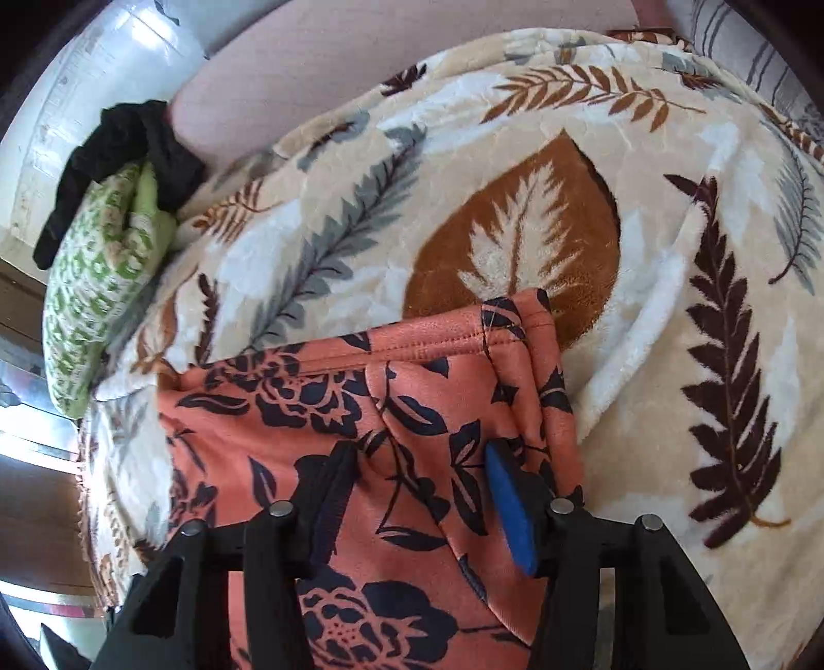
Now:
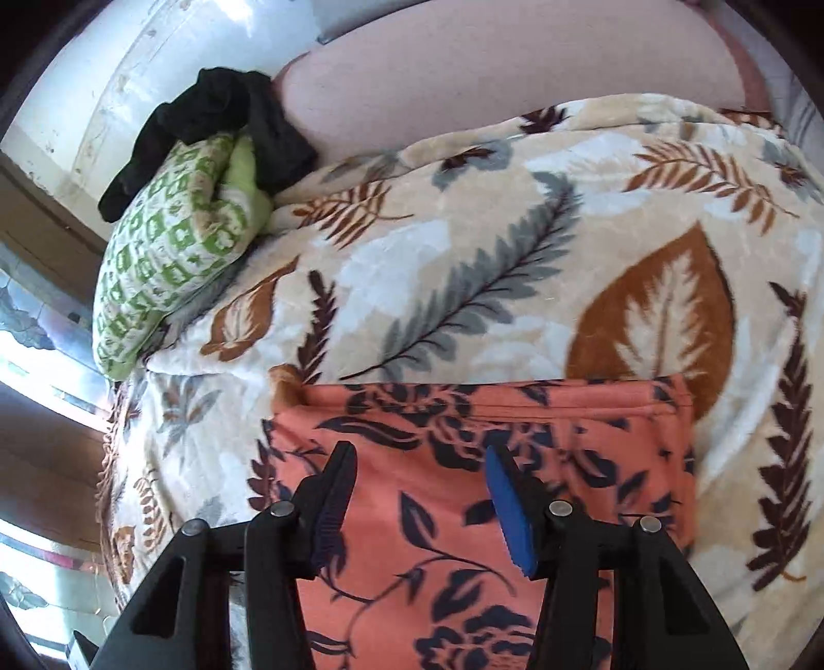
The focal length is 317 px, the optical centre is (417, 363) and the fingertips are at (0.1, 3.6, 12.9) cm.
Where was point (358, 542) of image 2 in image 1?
[226, 510]
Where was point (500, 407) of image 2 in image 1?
[322, 361]
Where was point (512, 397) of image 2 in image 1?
[335, 348]
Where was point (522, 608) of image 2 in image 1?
[346, 568]
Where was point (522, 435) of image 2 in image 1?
[337, 385]
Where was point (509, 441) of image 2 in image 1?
[326, 394]
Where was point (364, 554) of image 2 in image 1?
[229, 520]
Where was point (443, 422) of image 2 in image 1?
[268, 383]
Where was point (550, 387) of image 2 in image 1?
[373, 332]
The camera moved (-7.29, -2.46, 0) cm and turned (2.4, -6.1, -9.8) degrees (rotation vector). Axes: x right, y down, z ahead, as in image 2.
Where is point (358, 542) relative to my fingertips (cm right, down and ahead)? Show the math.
Same point in image 1: (226, 510)
Lens distortion: too large to triangulate
Depth by eye ≈ 14.3 cm
Right of the camera ≈ -3.1 cm
Down from the camera ≈ 9.2 cm
From the fingertips = (right, down, depth) - fingertips = (-3.1, 9.2, 14.3) - (0.1, 3.6, 12.9) = (-3.2, 5.6, 1.4) cm
Between the fingers? no
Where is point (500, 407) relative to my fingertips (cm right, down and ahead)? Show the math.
Same point in image 1: (322, 361)
Lens distortion: small
Corrected for the turn = (322, 361) rotated by (-2.4, 6.1, 9.8) degrees = (358, 361)
Disparity in x = 358 - 500 = -142 px
Pixels from centre = 358 - 417 = -59 px
Depth = (focal length · move right - pixels from centre · move ahead) / disparity = (317 · (-7.29) - (-59) · 0) / (-142) = (-2310.93 - 0) / (-142) = -2310.93 / (-142) = 16.3 cm
Right of the camera ≈ 4.4 cm
Down from the camera ≈ 2.4 cm
From the fingertips = (right, down, depth) - fingertips = (4.4, 2.4, 16.3) - (0.1, 3.6, 12.9) = (4.3, -1.2, 3.4) cm
Between the fingers? no
